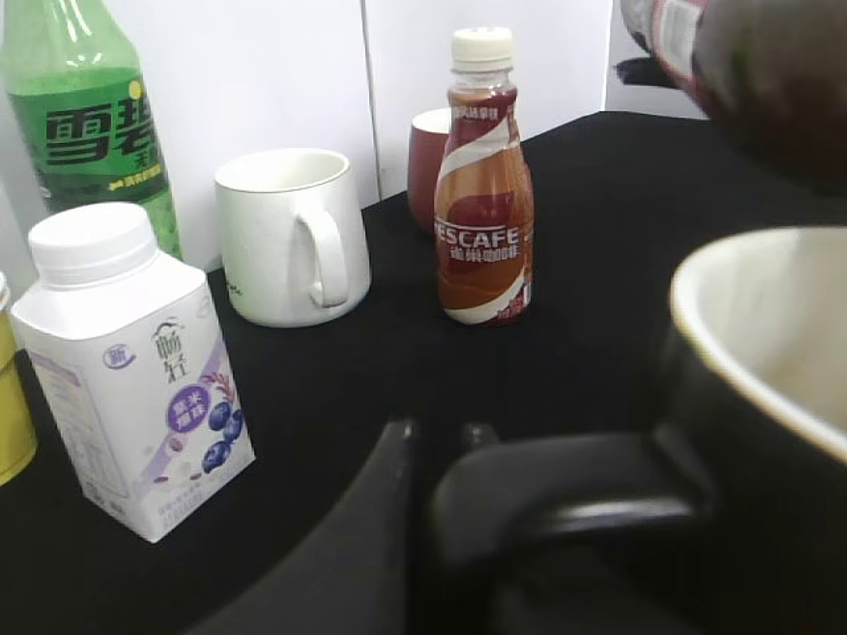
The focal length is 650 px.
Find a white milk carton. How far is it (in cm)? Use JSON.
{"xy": [126, 365], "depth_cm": 22.5}
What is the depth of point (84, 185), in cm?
30.8
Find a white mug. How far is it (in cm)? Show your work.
Position in the image: (285, 232)
Opposite edges: (222, 246), (365, 229)
Apparent size = sqrt((365 - 222)**2 + (246 - 229)**2) = 144 px
Real size ~ 8.6 cm
Distance = focal length * real size / apparent size = 650 * 8.6 / 144 = 38.8 cm
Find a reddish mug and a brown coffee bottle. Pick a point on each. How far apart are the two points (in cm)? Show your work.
Reddish mug: pixel (426, 158), depth ~ 48.3 cm
Brown coffee bottle: pixel (485, 197), depth ~ 35.0 cm
Difference across the image ~ 5.8 cm
Depth difference = 48.3 - 35.0 = 13.3 cm
Distance = sqrt(difference across the image**2 + depth difference**2) = sqrt(5.8**2 + 13.3**2) = 14.5 cm
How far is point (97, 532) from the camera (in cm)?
25.6
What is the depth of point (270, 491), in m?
0.27
